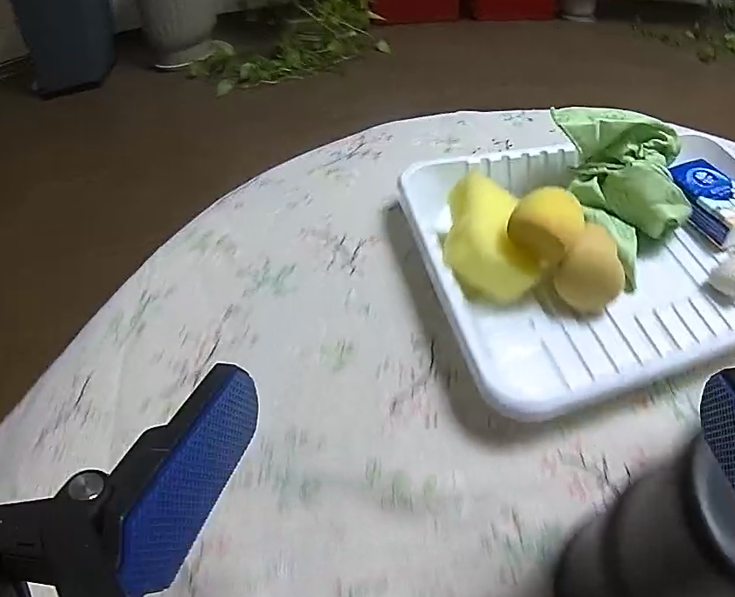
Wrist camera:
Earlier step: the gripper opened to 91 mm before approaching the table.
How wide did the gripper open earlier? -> 91 mm
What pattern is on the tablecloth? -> Faint sprigs in green, red and dark tones
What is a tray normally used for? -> A tray is used for holding or carrying items together.
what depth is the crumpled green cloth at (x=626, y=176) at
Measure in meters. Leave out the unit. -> 0.303
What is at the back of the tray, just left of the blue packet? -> A crumpled green cloth
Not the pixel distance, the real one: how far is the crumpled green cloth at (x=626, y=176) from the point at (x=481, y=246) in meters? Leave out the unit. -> 0.115
